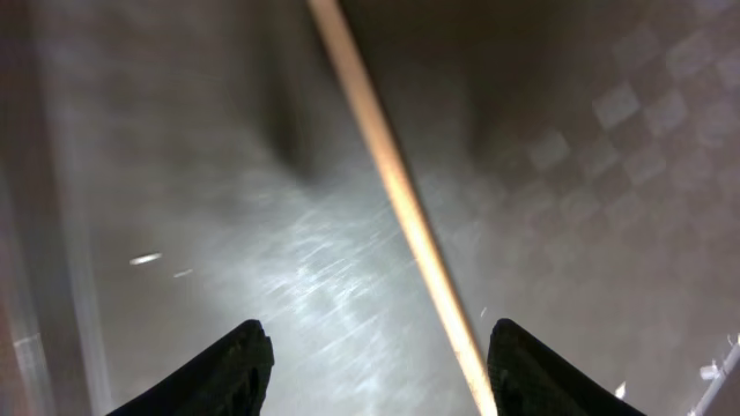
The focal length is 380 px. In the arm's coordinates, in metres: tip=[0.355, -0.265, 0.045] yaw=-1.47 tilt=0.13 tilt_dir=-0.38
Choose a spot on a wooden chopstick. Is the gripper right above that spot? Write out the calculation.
Wooden chopstick: at (393, 186)
Where the gripper would land: (363, 256)
Offset right in the image ≈ 0.010 m
Offset up in the image ≈ 0.027 m
Image right, in the arm's axes = (cos(yaw), sin(yaw)) = (cos(-1.47), sin(-1.47)) = (0.101, -0.995)
Image up, in the arm's axes = (-sin(yaw), cos(yaw)) = (0.995, 0.101)
Move = offset right × image right + offset up × image up = 0.010 × (0.101, -0.995) + 0.027 × (0.995, 0.101) = (0.028, -0.007) m
New position = tip + move = (0.355, -0.265) + (0.028, -0.007) = (0.383, -0.272) m
Distance to move = √(0.028² + (-0.007)²) = 0.029 m
Lined up (within 0.02 m)? 0.029 ≥ 0.02, so no
